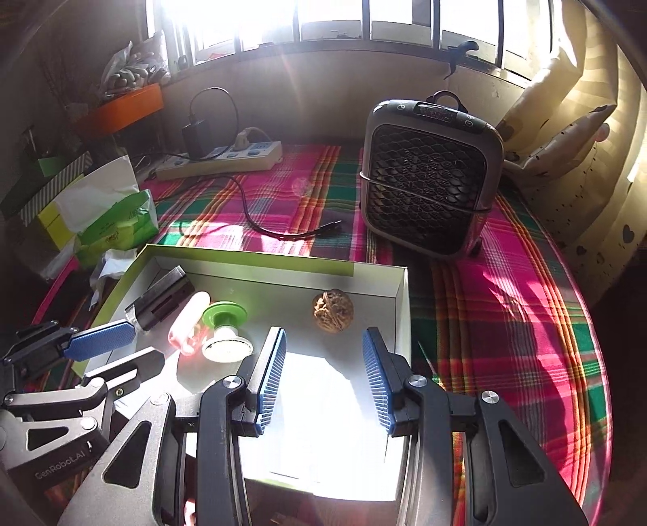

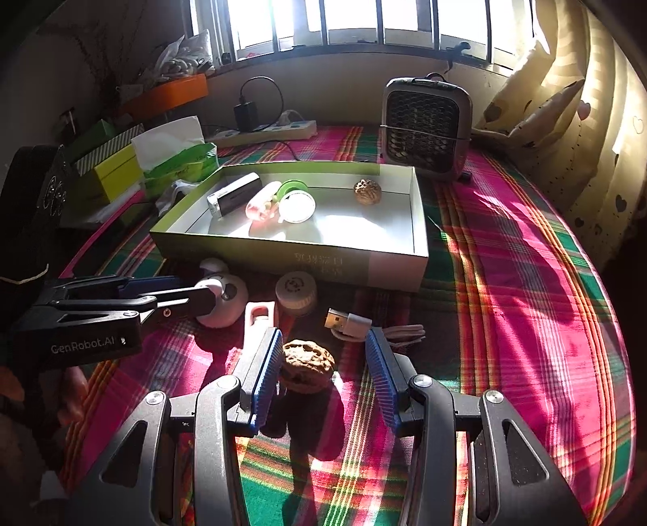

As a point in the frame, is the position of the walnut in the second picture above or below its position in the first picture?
Above
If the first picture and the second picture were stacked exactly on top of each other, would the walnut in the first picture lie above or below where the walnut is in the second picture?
Below
